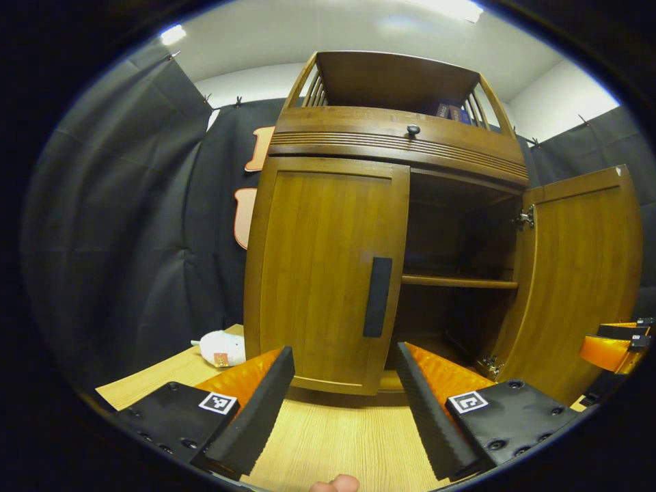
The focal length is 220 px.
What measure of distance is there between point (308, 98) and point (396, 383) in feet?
3.03

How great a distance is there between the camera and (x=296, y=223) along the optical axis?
0.37 m

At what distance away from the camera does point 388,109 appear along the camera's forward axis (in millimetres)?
361

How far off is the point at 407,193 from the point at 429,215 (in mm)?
375

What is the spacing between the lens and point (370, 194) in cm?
35.3

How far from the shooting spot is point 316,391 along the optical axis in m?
0.44

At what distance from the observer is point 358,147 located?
35.7 centimetres

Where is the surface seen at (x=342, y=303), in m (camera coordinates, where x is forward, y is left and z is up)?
(0.360, -0.024, -0.111)

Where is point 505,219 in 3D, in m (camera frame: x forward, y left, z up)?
(0.387, -0.414, 0.074)

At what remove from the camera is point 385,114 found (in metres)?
0.36

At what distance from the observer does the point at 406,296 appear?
695mm

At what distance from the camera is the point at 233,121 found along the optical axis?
0.99m

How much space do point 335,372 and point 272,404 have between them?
13.35 inches

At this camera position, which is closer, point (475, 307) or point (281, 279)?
point (281, 279)

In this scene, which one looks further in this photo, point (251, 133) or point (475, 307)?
point (251, 133)

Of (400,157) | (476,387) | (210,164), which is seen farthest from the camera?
(210,164)

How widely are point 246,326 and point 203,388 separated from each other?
334mm

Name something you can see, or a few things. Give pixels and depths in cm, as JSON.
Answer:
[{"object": "dark vertical handle", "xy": [378, 296], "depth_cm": 32.7}, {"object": "wooden shoe cabinet", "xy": [386, 225], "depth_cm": 35.1}]
